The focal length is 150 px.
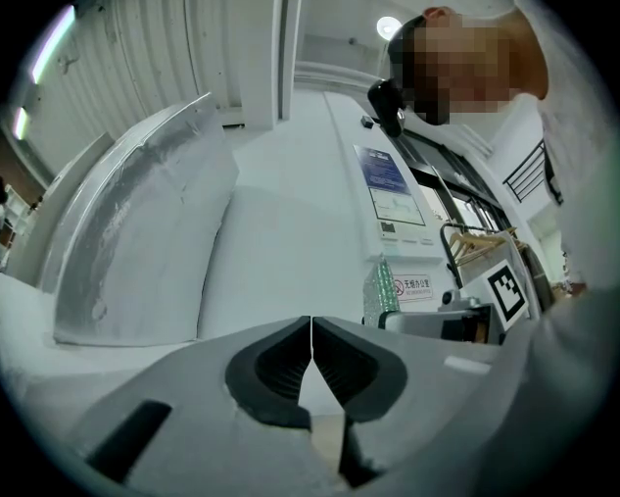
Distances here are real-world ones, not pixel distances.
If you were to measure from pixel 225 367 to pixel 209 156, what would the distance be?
0.536 m

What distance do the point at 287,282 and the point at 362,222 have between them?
15.67 inches

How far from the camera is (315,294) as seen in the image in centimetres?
48.0

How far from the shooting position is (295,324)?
9.6cm

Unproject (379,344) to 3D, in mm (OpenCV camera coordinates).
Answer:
(34, 47, 61)

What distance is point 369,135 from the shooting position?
3.485 ft

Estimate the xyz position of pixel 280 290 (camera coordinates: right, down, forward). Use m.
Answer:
(-0.096, 0.138, 0.470)

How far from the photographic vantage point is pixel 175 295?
10.63 inches

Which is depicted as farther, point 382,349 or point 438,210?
point 438,210

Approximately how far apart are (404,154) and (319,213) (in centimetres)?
245.4

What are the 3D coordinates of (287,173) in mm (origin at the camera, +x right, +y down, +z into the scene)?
(-118, -390, 719)

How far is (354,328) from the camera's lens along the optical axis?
87mm

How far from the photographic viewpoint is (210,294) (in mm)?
427

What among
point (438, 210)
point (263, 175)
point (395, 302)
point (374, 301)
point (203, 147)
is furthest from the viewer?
point (438, 210)

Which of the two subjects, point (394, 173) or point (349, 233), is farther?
point (394, 173)

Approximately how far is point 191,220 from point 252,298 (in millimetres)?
293

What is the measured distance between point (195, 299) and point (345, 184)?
2.618ft

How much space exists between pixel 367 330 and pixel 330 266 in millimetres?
452

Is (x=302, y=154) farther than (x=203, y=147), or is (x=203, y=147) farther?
(x=302, y=154)

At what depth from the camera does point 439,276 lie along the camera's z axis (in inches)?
22.44

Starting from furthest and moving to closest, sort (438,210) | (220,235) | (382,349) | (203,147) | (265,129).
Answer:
(438,210) → (265,129) → (220,235) → (203,147) → (382,349)

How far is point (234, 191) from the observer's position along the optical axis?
0.630 metres

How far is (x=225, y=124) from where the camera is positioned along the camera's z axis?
2.944ft
